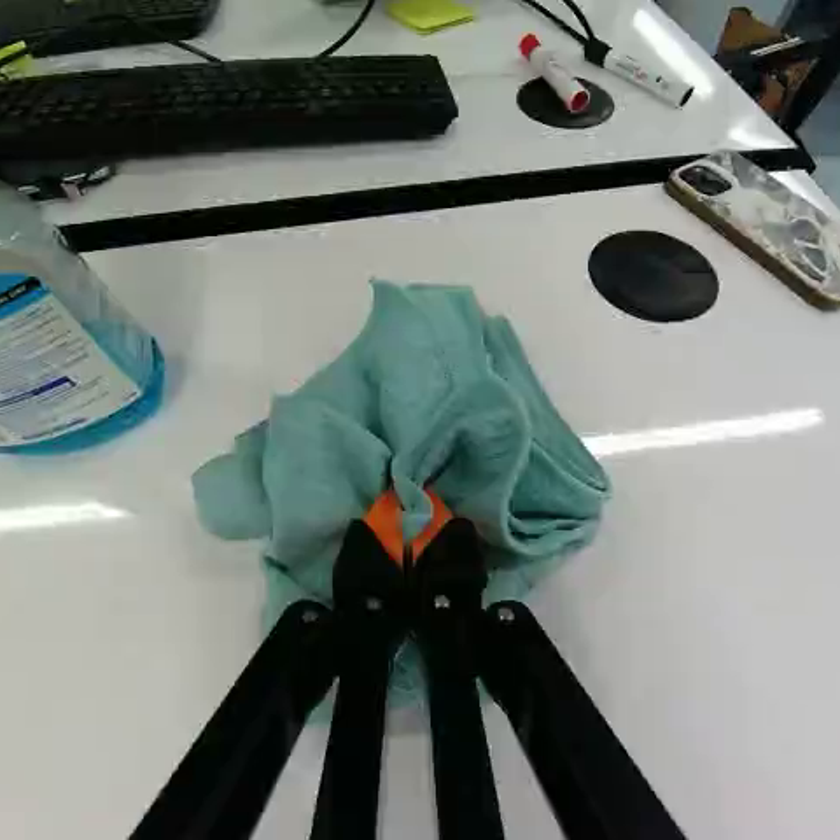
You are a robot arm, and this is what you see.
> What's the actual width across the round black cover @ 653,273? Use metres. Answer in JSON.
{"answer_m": 0.091}
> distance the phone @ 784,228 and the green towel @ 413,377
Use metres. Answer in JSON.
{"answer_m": 0.343}
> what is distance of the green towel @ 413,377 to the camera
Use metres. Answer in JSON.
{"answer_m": 0.162}
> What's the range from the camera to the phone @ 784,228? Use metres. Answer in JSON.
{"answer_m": 0.307}
